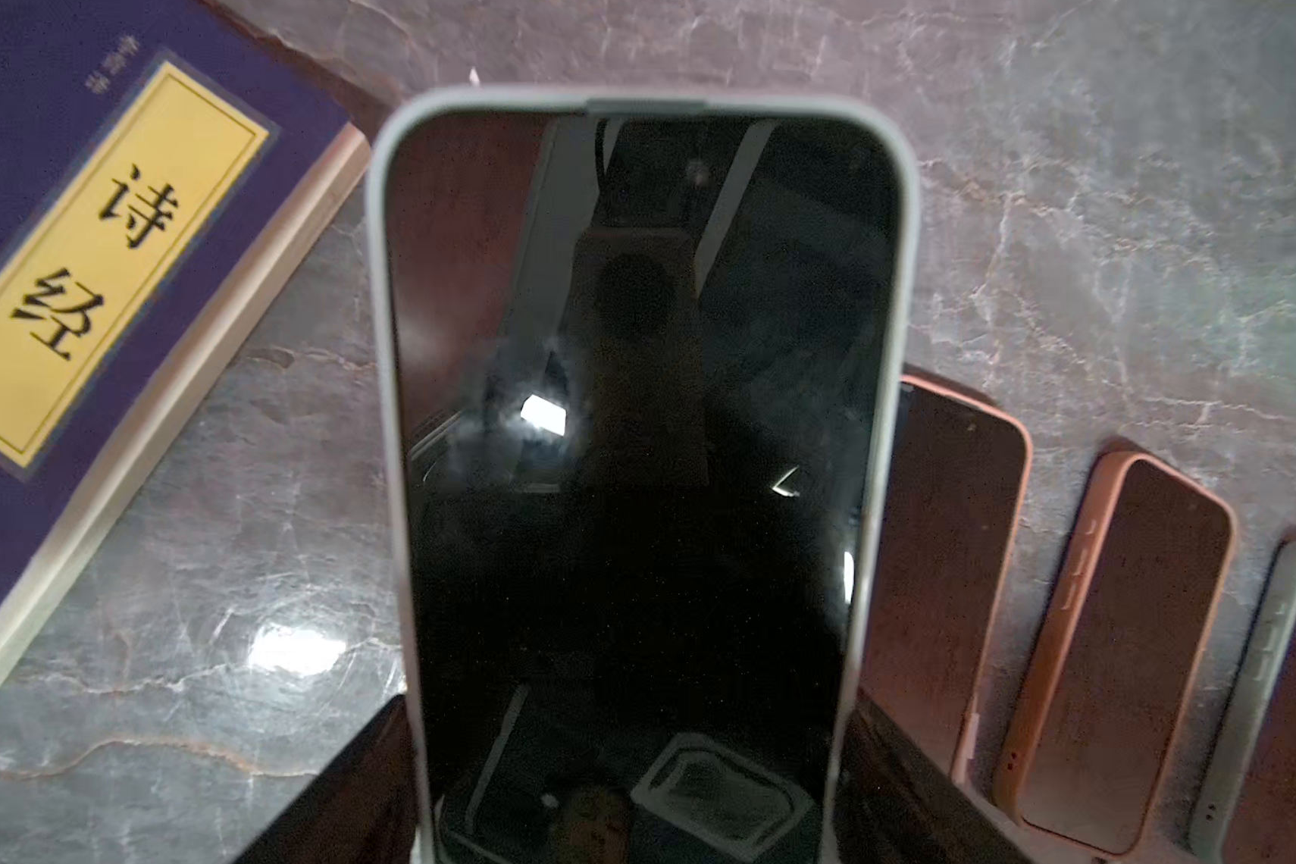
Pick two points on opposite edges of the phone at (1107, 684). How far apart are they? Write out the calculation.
True span: about 15.1 cm
Edges: (1059, 836), (1175, 470)
Span in the image = sqrt((1175 - 1059)^2 + (836 - 470)^2) = 384 px
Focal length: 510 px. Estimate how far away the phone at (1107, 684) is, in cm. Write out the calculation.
Distance from the camera = focal length * true span / span in the image = 510 * 15.1 / 384 = 20.1 cm
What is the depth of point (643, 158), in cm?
7.2
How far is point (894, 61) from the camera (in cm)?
19.3
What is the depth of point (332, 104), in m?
0.131
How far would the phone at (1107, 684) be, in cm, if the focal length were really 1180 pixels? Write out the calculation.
Distance from the camera = focal length * true span / span in the image = 1180 * 15.1 / 384 = 46.4 cm
